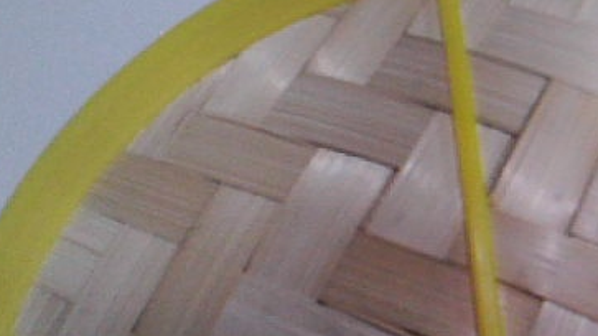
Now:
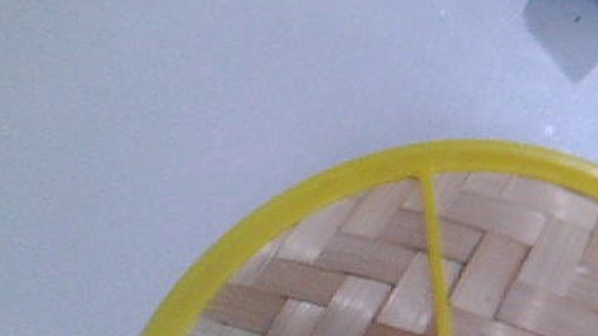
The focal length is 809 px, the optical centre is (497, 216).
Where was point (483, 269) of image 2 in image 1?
[548, 144]
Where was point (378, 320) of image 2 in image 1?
[368, 229]
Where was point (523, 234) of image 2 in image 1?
out of view
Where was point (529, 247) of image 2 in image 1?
out of view
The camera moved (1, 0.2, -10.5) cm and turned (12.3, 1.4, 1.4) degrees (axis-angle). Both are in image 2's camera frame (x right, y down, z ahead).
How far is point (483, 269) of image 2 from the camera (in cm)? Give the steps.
Same point in image 1: (548, 144)
Lens distortion: small
Corrected for the turn = (548, 144) rotated by (-12.3, -1.4, -1.4) degrees = (529, 317)
Shift in y = 317 − 269 = 48 px
Pixels from centre = 317 − 216 = 101 px
Depth = (focal length × move down − pixels from centre × move ahead) / shift = (809 × 0.2 − 101 × (-10.5)) / 48 = (161.8 − (-1060.5)) / 48 = 1222.3 / 48 = 25.5 cm
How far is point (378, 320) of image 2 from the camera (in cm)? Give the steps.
Same point in image 1: (368, 229)
Lens distortion: small
Corrected for the turn = (368, 229) rotated by (-12.3, -1.4, -1.4) degrees = (346, 410)
Shift in y = 410 − 320 = 90 px
Pixels from centre = 410 − 216 = 194 px
Depth = (focal length × move down − pixels from centre × move ahead) / shift = (809 × 0.2 − 194 × (-10.5)) / 90 = (161.8 − (-2037)) / 90 = 2198.8 / 90 = 24.4 cm
